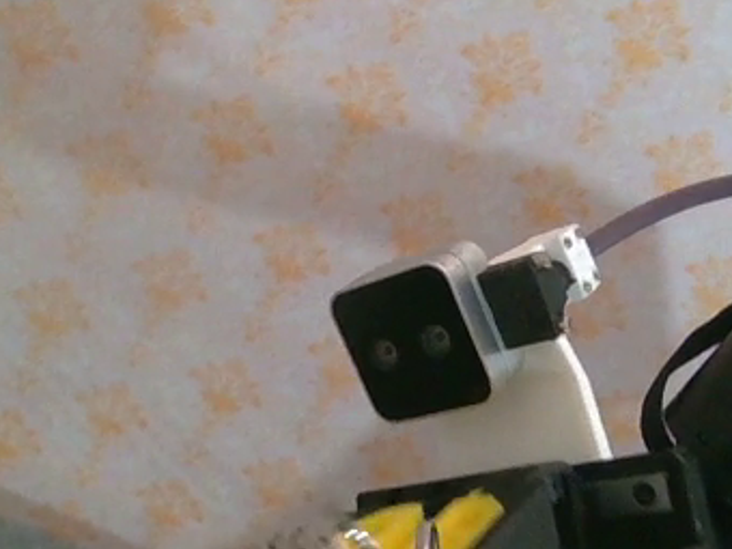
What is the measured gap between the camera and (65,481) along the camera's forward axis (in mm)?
706

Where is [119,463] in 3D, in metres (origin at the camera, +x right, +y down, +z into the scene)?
(-0.199, 0.154, 0.695)

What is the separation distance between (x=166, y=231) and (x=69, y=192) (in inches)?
2.85

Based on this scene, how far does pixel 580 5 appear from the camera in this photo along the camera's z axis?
1.767ft

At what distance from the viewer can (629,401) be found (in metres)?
0.639

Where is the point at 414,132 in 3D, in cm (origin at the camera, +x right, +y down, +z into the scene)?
(3.4, -9.6, 57.8)

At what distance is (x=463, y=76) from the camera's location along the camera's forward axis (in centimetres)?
56.2

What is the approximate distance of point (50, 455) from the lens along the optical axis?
0.697 metres

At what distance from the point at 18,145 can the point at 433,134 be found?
0.949ft

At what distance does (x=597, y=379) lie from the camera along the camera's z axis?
0.635 m

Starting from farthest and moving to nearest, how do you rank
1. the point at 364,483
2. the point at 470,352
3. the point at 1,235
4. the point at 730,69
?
1. the point at 364,483
2. the point at 1,235
3. the point at 730,69
4. the point at 470,352

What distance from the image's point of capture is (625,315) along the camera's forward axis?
61.4cm

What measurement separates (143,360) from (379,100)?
0.889 feet

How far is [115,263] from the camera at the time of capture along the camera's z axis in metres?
0.632

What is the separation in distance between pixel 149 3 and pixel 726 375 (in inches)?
17.58

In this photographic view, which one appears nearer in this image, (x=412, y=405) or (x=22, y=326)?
(x=412, y=405)

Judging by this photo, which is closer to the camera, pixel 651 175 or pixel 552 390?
pixel 552 390

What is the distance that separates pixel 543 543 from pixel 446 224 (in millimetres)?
423

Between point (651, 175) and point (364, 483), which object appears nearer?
point (651, 175)

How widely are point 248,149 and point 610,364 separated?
12.17 inches

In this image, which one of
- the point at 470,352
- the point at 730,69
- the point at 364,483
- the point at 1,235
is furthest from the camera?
the point at 364,483

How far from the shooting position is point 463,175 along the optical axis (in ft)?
1.923

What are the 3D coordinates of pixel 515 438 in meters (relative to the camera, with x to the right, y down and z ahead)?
(0.045, 0.049, 0.250)
